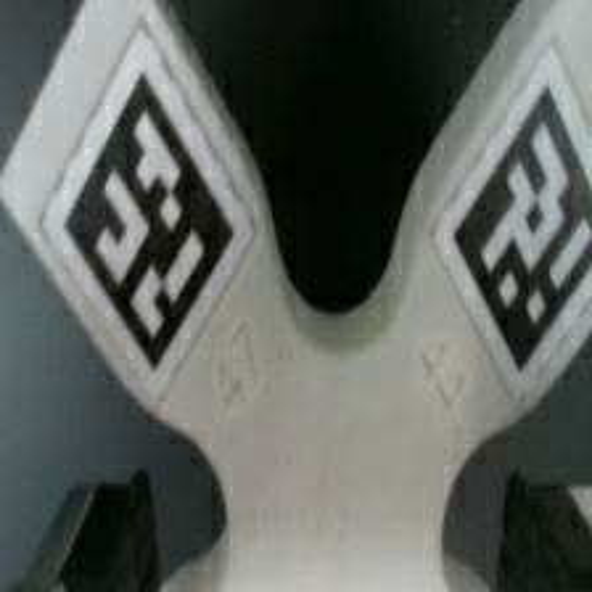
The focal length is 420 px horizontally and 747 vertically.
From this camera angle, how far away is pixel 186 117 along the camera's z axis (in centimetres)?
6.6

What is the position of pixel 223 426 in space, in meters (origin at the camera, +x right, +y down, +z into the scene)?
(-0.014, 0.014, 0.074)

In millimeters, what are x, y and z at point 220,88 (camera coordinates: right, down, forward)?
(-20, -28, 104)

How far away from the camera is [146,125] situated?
0.216ft

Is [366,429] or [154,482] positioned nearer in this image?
[366,429]

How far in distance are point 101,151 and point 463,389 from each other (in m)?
0.065

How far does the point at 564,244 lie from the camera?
7.2 cm

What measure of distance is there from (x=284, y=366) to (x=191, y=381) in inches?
0.64

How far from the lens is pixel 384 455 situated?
7.6 cm

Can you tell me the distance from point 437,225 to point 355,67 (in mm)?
43

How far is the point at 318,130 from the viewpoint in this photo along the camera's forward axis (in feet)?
0.350

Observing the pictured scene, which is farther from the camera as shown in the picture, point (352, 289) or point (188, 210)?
point (352, 289)

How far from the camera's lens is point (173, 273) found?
0.229ft

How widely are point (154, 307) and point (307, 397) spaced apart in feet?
0.091

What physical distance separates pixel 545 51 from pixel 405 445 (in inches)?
1.71

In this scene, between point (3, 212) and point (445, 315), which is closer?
point (445, 315)

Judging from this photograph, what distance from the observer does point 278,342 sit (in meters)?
0.072

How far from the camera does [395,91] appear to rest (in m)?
0.106

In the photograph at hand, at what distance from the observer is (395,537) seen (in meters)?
0.079

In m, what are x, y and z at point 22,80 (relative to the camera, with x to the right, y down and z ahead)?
(-0.068, -0.029, 0.102)
